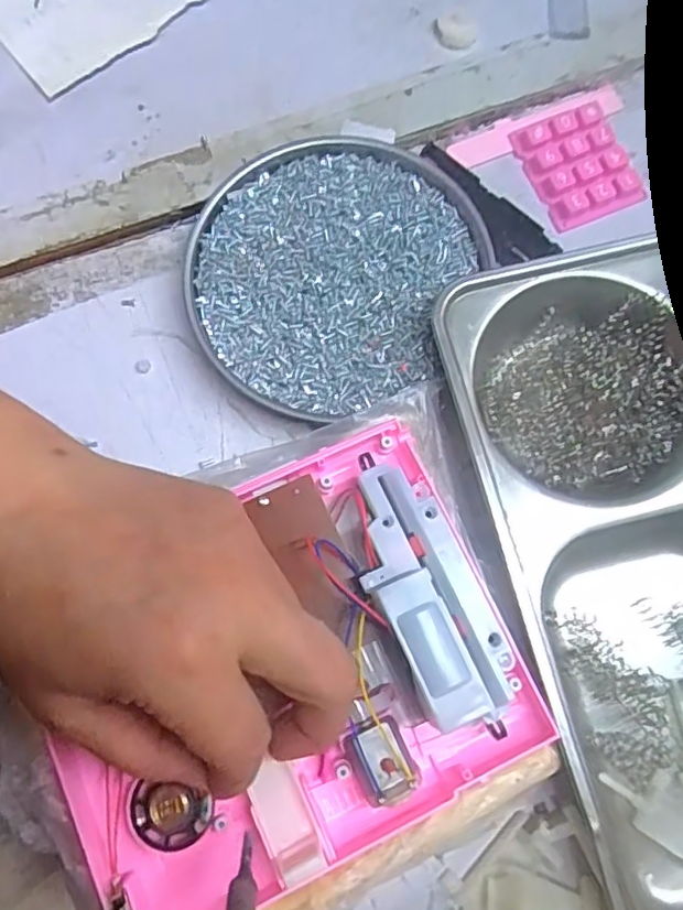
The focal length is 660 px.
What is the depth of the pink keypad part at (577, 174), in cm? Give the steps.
Edge pixels: (551, 115), (605, 216)
True size ≈ 5.7 cm
Apparent size = √((605 − 551)² + (216 − 115)²) = 115 px
Depth = focal length × true size ÷ apparent size = 660 × 5.7 ÷ 115 = 32.7 cm
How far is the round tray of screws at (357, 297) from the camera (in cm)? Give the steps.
Edge pixels: (183, 264), (496, 264)
True size ≈ 14.4 cm
Apparent size = 496 − 183 = 313 px
Depth = focal length × true size ÷ apparent size = 660 × 14.4 ÷ 313 = 30.4 cm
